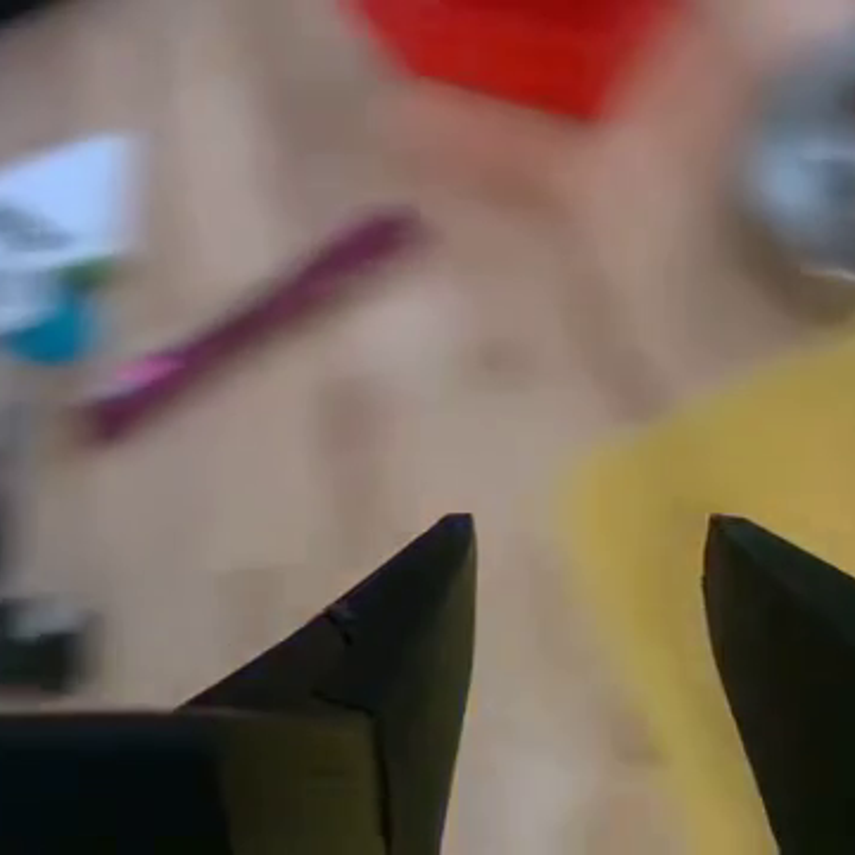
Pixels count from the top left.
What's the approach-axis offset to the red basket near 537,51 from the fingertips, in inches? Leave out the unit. 9.6
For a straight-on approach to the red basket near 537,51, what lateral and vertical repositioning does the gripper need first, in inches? left by 0.3 and up by 3.5
